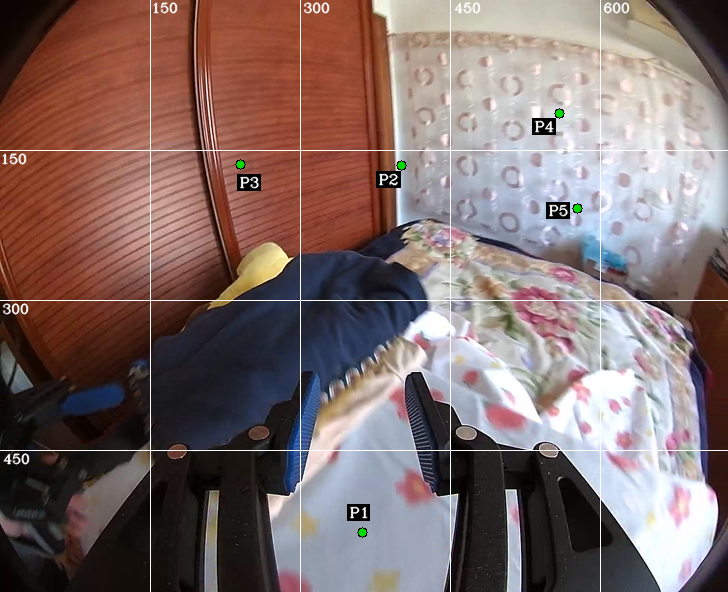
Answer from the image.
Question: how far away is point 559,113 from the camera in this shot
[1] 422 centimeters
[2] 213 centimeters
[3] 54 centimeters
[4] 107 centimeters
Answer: 4

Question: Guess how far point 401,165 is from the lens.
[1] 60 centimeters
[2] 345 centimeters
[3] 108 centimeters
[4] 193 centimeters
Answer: 4

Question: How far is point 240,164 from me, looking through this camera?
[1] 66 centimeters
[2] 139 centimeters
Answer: 1

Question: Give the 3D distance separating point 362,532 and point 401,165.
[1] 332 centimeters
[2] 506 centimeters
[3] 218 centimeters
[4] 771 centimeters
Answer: 3

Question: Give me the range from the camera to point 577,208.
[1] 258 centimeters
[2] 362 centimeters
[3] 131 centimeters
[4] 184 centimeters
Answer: 3

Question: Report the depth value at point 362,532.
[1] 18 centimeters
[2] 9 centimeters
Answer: 1

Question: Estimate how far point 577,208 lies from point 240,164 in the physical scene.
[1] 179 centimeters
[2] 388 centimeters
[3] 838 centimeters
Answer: 1

